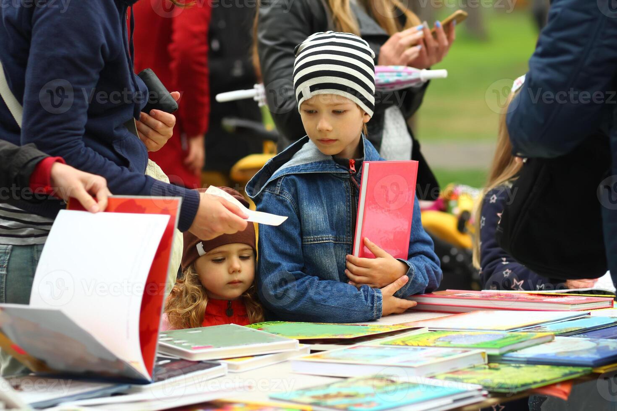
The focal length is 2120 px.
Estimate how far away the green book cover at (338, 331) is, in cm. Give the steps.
Endpoints: (246, 326), (399, 330)
Actual size ≈ 33.1 cm
Apparent size = √((399 − 246)² + (330 − 326)²) = 153 px
Distance = focal length × actual size / apparent size = 2120 × 33.1 / 153 = 458.6 cm
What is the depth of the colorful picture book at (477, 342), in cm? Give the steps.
Endpoints: (382, 341), (539, 344)
Actual size ≈ 32.4 cm
Apparent size = √((539 − 382)² + (344 − 341)²) = 157 px
Distance = focal length × actual size / apparent size = 2120 × 32.4 / 157 = 437.5 cm
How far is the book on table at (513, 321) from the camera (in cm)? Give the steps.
Endpoints: (417, 324), (587, 312)
Actual size ≈ 37.1 cm
Apparent size = √((587 − 417)² + (324 − 312)²) = 170 px
Distance = focal length × actual size / apparent size = 2120 × 37.1 / 170 = 462.7 cm
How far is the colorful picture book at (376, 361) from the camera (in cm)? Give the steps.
Endpoints: (291, 362), (487, 358)
Actual size ≈ 39.4 cm
Apparent size = √((487 − 291)² + (362 − 358)²) = 196 px
Distance = focal length × actual size / apparent size = 2120 × 39.4 / 196 = 426.2 cm
